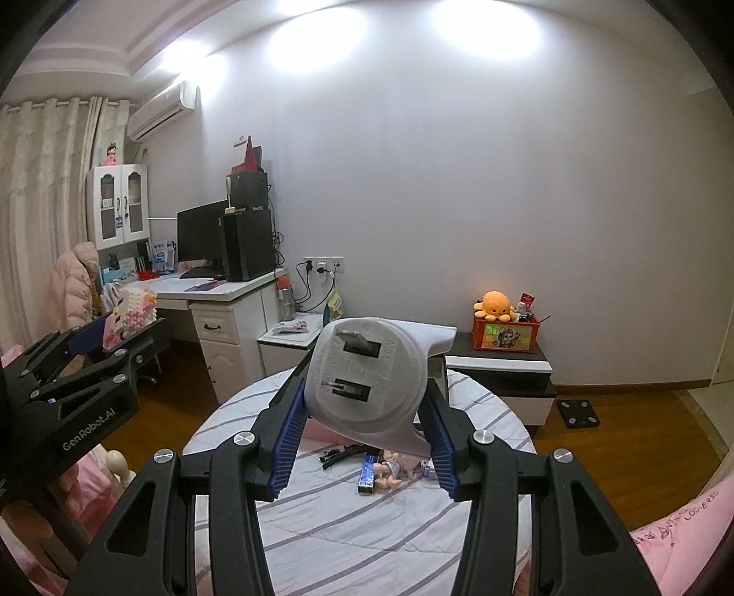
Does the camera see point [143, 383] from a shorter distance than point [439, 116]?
No
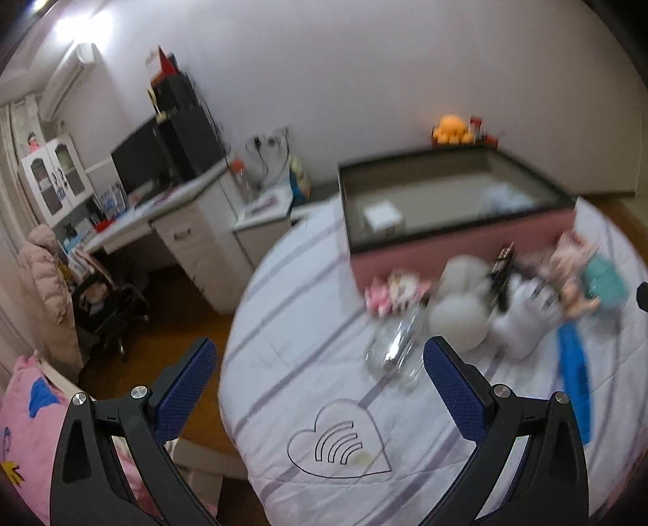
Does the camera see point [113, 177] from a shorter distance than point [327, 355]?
No
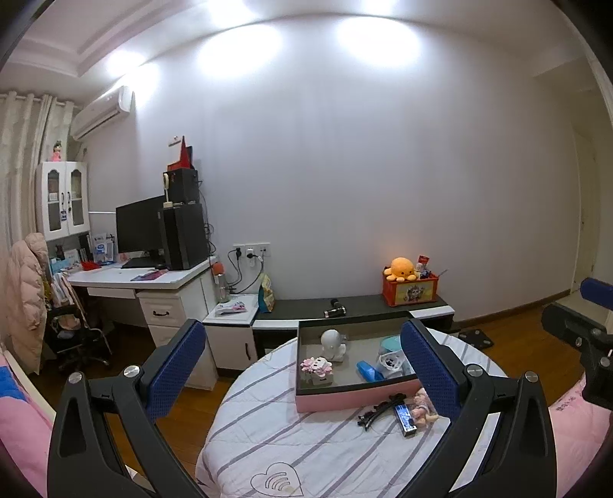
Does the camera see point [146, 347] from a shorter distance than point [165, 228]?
No
